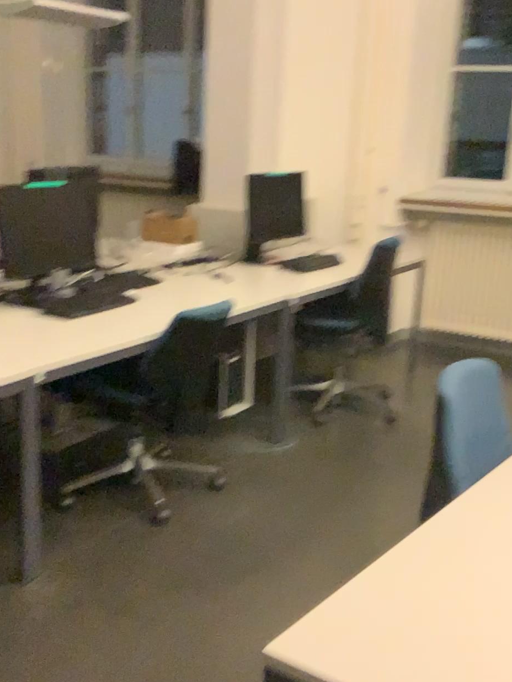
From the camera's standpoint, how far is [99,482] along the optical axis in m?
3.55

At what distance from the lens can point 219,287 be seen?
13.2 ft

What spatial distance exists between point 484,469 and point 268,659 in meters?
0.97

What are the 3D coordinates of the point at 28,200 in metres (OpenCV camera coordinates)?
(-0.93, -0.58, 3.60)

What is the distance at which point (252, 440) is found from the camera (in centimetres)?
420

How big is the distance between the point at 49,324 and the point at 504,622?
226 cm

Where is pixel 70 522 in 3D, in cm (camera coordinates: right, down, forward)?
(-69, 68, 327)

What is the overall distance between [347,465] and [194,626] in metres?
1.49

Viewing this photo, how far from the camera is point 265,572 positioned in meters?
3.01

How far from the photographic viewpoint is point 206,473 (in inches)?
150

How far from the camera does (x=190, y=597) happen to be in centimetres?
283

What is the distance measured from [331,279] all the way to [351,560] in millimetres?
1726

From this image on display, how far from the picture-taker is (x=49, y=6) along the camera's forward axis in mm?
3654

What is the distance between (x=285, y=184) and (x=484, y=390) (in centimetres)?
304

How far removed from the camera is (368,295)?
14.7 ft

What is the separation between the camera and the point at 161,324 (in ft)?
10.5

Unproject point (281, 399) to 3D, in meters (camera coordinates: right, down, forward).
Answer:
(0.14, 0.31, 4.72)
